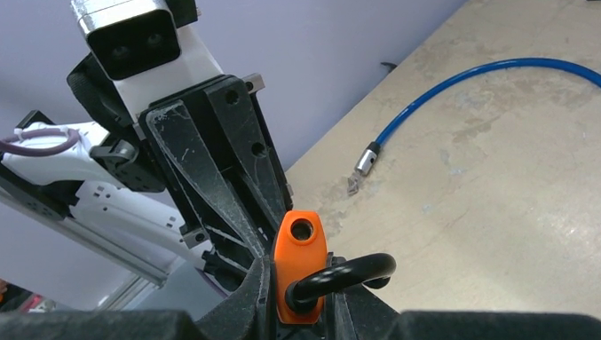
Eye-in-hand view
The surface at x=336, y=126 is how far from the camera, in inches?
About 32.6 inches.
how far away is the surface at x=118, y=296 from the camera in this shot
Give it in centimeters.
About 96.8 centimeters.
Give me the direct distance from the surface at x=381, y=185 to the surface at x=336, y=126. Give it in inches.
About 9.2 inches.
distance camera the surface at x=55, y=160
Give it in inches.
About 16.5 inches.
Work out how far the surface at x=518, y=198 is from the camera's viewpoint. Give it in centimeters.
About 46.9 centimeters.
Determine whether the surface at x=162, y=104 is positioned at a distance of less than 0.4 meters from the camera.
Yes.
